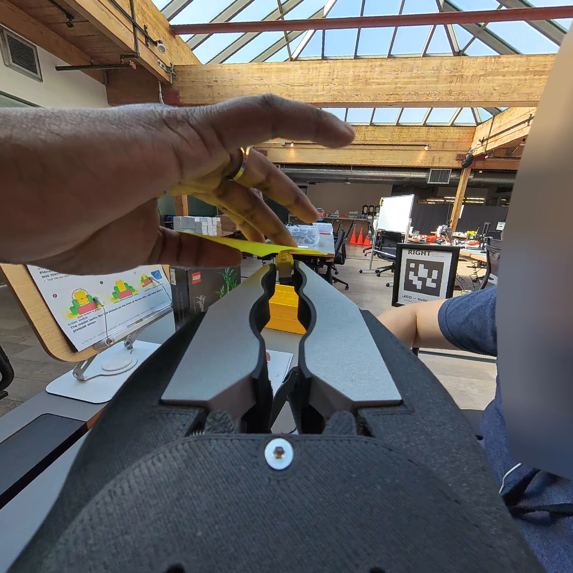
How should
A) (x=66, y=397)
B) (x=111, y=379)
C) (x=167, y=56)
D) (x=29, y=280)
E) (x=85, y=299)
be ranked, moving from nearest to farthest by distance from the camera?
(x=29, y=280) < (x=85, y=299) < (x=66, y=397) < (x=111, y=379) < (x=167, y=56)

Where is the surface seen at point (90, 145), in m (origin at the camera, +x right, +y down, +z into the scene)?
(-0.069, -0.050, 0.085)

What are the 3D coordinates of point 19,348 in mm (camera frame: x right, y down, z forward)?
(-2110, 490, 1900)

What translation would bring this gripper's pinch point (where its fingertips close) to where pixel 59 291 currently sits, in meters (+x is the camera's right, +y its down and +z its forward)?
(-0.392, 0.022, 0.263)

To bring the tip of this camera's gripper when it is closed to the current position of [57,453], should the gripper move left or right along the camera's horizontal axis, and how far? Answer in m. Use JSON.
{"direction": "left", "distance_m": 0.382}

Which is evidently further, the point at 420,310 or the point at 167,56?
the point at 167,56

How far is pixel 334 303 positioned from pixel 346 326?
13mm

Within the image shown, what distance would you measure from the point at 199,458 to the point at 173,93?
5730mm

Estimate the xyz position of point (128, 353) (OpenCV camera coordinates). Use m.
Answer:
(-0.424, 0.179, 0.647)

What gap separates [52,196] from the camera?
7.9cm

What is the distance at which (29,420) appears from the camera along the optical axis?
0.45m

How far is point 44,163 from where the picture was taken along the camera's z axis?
7.6 cm

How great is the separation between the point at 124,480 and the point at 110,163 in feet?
0.32

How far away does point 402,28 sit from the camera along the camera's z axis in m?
4.72

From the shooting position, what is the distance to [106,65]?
342.5cm

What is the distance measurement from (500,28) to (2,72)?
788.8 cm

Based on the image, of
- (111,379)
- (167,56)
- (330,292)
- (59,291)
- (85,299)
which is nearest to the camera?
(330,292)

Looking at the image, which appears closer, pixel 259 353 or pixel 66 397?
pixel 259 353

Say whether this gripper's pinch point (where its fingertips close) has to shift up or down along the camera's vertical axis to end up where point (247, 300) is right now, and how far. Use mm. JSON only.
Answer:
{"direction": "down", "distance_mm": 20}

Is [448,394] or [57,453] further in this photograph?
[57,453]

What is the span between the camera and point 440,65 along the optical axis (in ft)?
11.85

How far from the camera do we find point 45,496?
1.098 feet

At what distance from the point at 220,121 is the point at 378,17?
535.1cm

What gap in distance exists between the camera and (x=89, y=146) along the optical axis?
8.5 centimetres

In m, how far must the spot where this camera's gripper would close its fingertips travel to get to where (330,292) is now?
0.05

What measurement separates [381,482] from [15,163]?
4.96 inches

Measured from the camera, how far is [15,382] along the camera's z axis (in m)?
1.54
